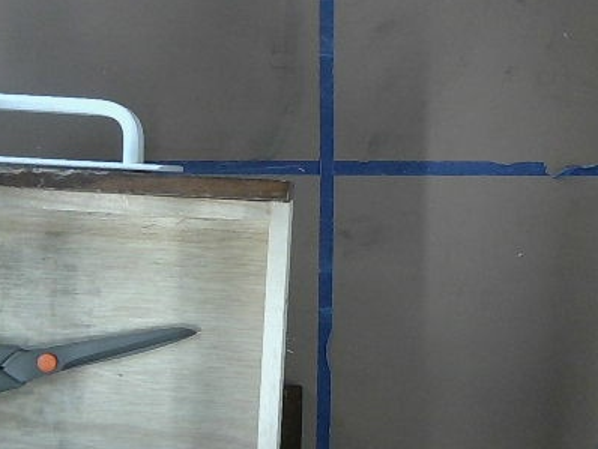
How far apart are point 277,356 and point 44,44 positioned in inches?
11.27

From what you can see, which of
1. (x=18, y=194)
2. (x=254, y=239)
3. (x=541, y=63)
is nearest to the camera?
(x=18, y=194)

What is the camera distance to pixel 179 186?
12.21 inches

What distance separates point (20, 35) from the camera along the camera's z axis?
47.9 cm

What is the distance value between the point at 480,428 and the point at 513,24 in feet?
0.960

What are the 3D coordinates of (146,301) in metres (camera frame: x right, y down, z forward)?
(-0.081, 0.041, 0.377)

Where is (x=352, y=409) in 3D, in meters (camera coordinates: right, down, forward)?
(0.040, 0.136, 0.516)

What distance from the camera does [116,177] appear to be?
1.022ft

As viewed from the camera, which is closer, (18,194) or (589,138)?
(18,194)

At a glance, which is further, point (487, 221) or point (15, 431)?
point (487, 221)

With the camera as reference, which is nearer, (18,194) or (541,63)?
(18,194)

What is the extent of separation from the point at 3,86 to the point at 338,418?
0.335 meters

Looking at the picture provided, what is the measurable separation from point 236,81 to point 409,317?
208 millimetres

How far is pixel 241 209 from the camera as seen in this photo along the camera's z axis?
32.1 cm

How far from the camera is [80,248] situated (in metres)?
0.377

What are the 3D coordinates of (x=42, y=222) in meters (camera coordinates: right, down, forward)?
(-0.137, -0.001, 0.378)

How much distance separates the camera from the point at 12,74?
484 mm

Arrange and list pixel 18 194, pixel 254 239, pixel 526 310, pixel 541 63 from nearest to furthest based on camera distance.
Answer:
pixel 18 194 < pixel 254 239 < pixel 541 63 < pixel 526 310

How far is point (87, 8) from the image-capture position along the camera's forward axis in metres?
0.474

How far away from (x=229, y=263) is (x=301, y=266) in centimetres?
13.2

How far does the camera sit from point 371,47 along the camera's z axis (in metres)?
0.470

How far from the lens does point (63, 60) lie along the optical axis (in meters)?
0.481

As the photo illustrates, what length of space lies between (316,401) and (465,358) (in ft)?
0.373
